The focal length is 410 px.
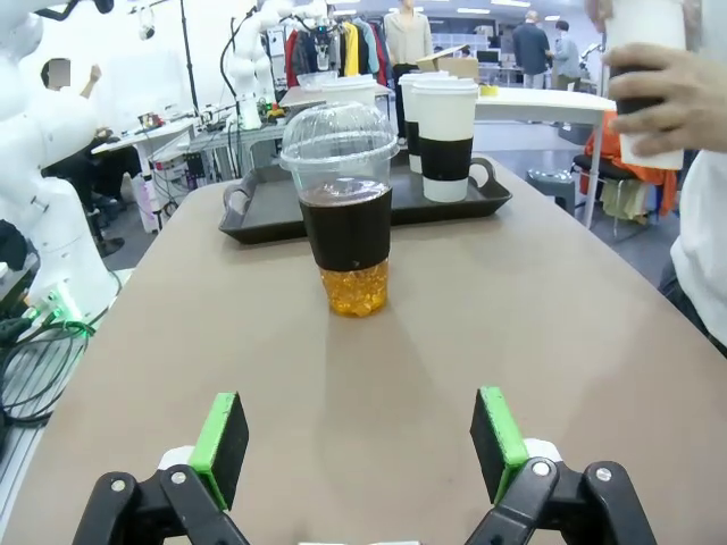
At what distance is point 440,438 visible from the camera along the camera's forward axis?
24.7 centimetres

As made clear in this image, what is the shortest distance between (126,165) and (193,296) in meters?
2.958

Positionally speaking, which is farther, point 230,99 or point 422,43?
point 422,43

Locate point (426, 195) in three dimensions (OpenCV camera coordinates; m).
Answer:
(0.090, -0.127, 0.581)

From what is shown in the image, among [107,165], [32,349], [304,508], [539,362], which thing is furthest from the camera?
[107,165]

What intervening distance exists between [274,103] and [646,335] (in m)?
2.587

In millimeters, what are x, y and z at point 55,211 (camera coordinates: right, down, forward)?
(-511, -120, 537)

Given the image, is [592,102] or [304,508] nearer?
[304,508]

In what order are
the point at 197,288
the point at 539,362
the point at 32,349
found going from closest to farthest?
the point at 539,362
the point at 197,288
the point at 32,349

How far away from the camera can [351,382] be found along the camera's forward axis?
29.8 centimetres

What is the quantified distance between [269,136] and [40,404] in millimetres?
1955

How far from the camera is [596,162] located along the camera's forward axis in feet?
6.660

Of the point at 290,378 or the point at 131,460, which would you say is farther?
the point at 290,378

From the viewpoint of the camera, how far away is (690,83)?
19.2 centimetres

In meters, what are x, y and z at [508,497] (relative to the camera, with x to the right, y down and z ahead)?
(0.033, 0.049, 0.081)

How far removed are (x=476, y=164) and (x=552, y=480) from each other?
2.060 feet

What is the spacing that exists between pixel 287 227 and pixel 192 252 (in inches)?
5.36

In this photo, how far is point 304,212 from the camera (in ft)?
1.038

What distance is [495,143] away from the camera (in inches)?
168.16

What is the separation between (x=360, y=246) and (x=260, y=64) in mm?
2492

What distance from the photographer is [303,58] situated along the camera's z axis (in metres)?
3.435

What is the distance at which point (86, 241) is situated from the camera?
618 mm

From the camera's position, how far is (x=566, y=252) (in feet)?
1.416
